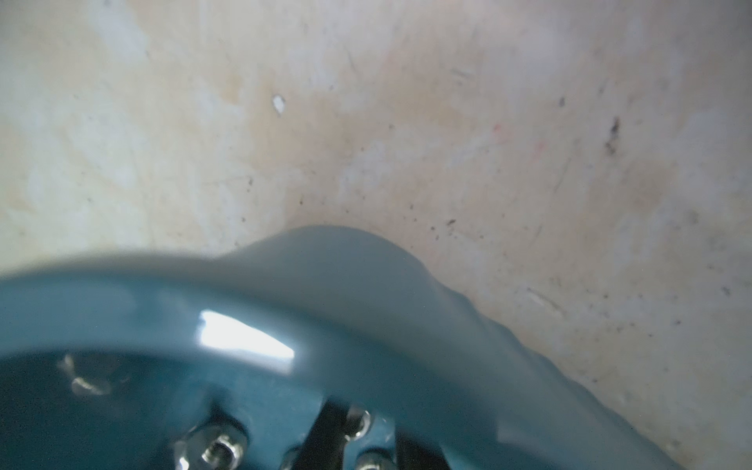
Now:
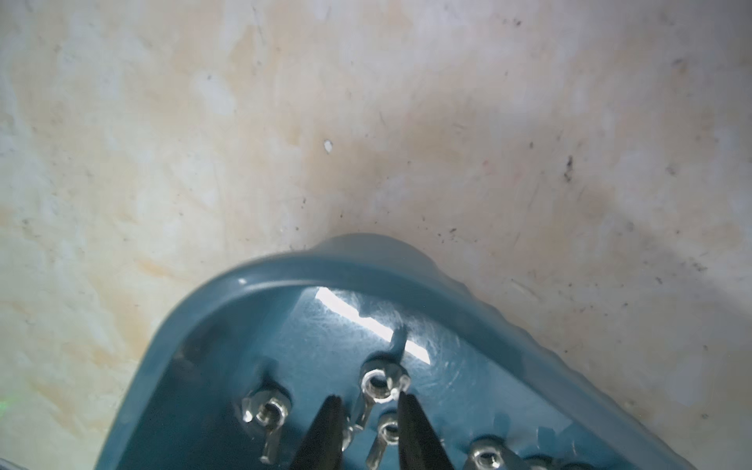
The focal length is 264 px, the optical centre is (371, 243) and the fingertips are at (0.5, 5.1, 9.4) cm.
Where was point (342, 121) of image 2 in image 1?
[296, 66]
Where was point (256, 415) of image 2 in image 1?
[201, 457]
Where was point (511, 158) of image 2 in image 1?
[533, 120]
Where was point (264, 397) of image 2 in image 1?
[212, 434]
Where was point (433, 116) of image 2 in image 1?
[424, 59]
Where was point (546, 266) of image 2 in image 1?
[575, 270]
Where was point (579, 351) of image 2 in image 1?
[612, 381]
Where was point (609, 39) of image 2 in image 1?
out of view
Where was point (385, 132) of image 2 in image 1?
[356, 83]
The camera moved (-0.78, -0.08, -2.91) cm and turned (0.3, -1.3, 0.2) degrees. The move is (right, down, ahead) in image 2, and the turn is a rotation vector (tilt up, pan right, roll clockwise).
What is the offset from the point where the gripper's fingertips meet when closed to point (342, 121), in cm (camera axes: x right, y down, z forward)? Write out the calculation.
Match in image 1: (296, 66)
Lens distortion: small
Corrected for the turn = (296, 66) rotated by (-0.3, 1.3, -0.2) degrees = (302, 69)
Shift in y = 69 − 121 = -52 px
Pixels from centre = 69 − 243 = -174 px
Depth = (focal length × move down − pixels from centre × move ahead) / shift = (264 × (-0.08) − (-174) × (-2.91)) / (-52) = (-21.12 − 506.34) / (-52) = -527.46 / (-52) = 10.1 cm
Right of the camera ≈ -1.1 cm
Down from the camera ≈ -4.4 cm
Offset = (right, down, depth) − fingertips = (-1.1, -4.4, 10.1) − (0.5, 5.1, 9.4) = (-1.6, -9.5, 0.7) cm
Between the fingers? no
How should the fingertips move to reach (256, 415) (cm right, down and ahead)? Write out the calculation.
Match in image 1: (201, 457)
Lens distortion: small
Corrected for the turn = (201, 457) rotated by (-0.3, 1.3, -0.2) degrees = (209, 457)
Shift in x = 209 − 256 = -47 px
Pixels from centre = 209 − 371 = -162 px
Depth = (focal length × move right − pixels from centre × move ahead) / shift = (264 × (-0.78) − (-162) × (-2.91)) / (-47) = (-205.92 − 471.42) / (-47) = -677.34 / (-47) = 14.4 cm
Right of the camera ≈ -6.3 cm
Down from the camera ≈ 8.8 cm
Offset = (right, down, depth) − fingertips = (-6.3, 8.8, 14.4) − (0.5, 5.1, 9.4) = (-6.8, 3.7, 5.0) cm
Between the fingers? no
